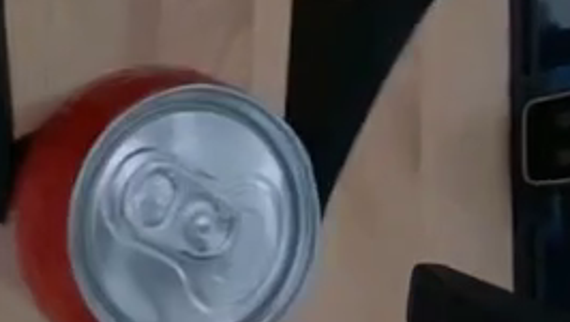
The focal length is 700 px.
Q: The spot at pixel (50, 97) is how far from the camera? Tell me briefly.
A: Its depth is about 274 millimeters.
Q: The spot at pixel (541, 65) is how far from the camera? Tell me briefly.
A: Its depth is about 401 millimeters.
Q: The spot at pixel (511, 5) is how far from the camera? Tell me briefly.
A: Its depth is about 403 millimeters.
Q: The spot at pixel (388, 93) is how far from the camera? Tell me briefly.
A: Its depth is about 357 millimeters.
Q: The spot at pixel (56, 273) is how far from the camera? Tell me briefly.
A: Its depth is about 125 millimeters.
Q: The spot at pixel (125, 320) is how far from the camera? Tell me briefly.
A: Its depth is about 126 millimeters.
